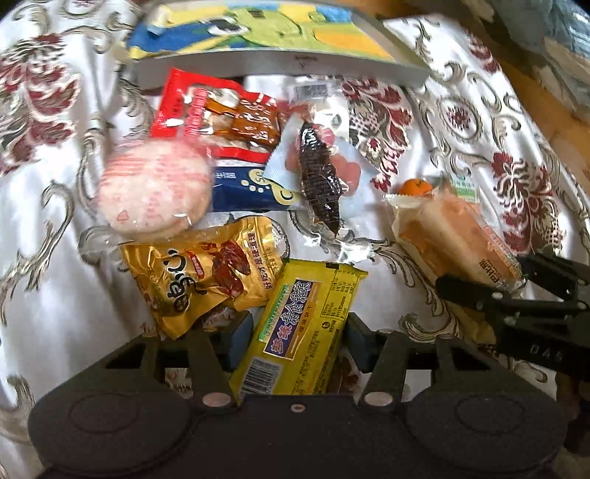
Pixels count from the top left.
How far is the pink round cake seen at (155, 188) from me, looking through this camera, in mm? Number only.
138
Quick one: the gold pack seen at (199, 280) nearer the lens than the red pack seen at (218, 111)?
Yep.
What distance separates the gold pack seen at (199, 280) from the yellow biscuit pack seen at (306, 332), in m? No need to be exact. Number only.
0.07
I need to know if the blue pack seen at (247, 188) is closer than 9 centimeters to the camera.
Nope.
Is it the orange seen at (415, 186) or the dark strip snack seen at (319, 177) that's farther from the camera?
orange
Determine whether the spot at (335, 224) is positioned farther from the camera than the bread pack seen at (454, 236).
Yep.
